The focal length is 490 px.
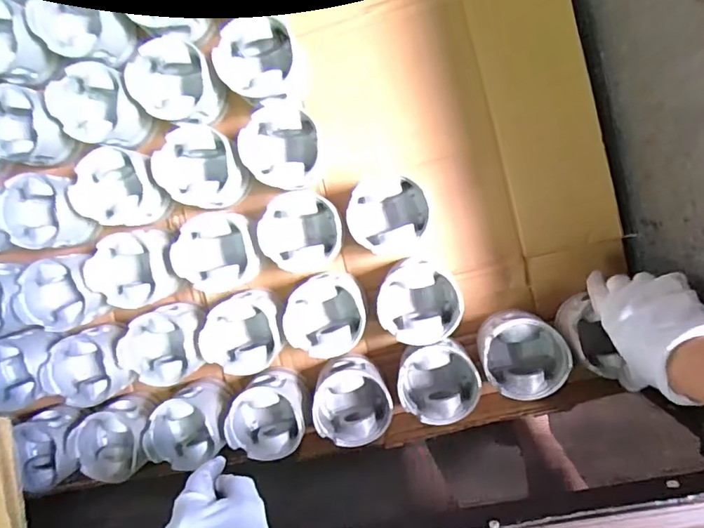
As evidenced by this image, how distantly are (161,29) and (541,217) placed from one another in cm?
51.9

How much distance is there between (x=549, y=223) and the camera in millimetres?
604

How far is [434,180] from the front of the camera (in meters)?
0.62

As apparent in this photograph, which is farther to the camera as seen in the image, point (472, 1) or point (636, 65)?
point (472, 1)

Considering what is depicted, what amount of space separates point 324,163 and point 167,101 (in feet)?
0.68

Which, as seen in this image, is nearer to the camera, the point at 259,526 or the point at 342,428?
the point at 259,526

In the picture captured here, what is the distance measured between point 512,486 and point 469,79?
664 mm

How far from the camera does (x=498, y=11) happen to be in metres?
0.60

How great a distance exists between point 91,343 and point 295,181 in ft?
1.09

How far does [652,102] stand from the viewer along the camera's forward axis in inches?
18.90

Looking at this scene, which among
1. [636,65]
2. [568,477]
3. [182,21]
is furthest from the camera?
[568,477]

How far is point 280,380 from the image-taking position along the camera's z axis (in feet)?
1.99

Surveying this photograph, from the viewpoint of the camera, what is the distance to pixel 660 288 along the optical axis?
18.35 inches

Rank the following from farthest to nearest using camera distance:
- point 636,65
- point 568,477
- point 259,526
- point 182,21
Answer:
point 568,477
point 182,21
point 636,65
point 259,526

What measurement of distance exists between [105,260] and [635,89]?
0.64 m

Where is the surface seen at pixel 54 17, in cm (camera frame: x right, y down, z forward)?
(-36.3, -30.1, 59.8)

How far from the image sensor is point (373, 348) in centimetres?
65.9

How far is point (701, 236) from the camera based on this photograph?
45.1 cm

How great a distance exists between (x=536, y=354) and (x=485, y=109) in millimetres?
303

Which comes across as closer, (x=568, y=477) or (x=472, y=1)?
(x=472, y=1)

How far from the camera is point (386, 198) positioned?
595 mm

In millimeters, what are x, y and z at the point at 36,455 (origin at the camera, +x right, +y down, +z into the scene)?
(-434, 263, 672)

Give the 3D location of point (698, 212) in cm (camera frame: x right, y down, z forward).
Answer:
(31.7, -4.7, 44.8)
